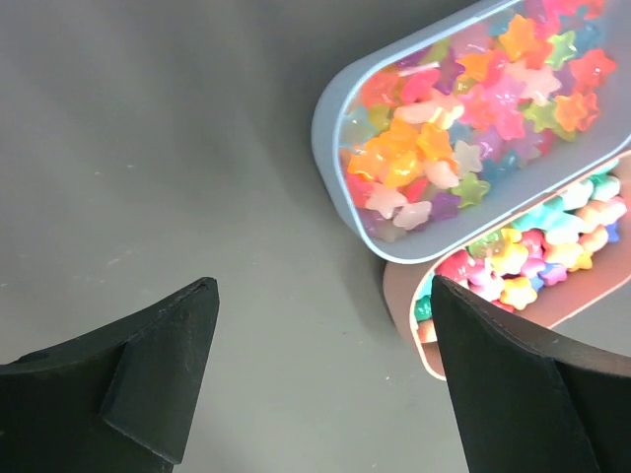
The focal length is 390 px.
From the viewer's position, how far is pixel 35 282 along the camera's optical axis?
0.184 m

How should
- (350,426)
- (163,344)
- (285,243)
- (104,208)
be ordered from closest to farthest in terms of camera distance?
(163,344) < (104,208) < (285,243) < (350,426)

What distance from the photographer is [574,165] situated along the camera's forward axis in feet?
0.717

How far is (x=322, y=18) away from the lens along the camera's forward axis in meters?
0.181

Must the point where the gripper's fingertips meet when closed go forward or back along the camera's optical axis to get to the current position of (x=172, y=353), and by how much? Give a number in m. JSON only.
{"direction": "back", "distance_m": 0.043}

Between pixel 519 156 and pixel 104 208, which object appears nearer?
pixel 104 208

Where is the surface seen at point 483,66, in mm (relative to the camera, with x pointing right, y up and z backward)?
(84, 88, -197)

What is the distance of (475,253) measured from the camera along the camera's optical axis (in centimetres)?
23.5

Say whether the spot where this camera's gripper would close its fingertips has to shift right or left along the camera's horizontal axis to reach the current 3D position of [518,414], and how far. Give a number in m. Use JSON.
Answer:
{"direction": "right", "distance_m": 0.042}

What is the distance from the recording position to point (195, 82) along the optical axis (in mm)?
174

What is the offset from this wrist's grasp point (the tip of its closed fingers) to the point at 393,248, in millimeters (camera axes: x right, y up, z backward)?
(38, 13, -55)

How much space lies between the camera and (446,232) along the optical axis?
8.31 inches

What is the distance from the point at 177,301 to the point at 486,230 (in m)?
0.162

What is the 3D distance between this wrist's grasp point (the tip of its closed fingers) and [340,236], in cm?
8.2

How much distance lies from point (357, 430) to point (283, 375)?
0.091 metres

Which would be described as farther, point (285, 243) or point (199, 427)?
point (199, 427)

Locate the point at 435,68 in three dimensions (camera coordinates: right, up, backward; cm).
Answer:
(5.6, 8.2, -18.7)

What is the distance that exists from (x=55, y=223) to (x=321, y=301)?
0.147 m

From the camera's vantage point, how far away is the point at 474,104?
0.204m

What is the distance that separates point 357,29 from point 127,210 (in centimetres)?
14.2

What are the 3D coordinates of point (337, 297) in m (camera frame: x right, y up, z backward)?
(0.011, -0.038, -0.244)

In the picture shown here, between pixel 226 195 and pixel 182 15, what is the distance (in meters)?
0.082

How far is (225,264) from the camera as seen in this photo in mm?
212

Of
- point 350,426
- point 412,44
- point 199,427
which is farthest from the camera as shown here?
point 350,426

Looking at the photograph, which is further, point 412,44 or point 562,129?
point 562,129

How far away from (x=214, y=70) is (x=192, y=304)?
0.110 metres

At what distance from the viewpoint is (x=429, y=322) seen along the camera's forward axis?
0.252 m
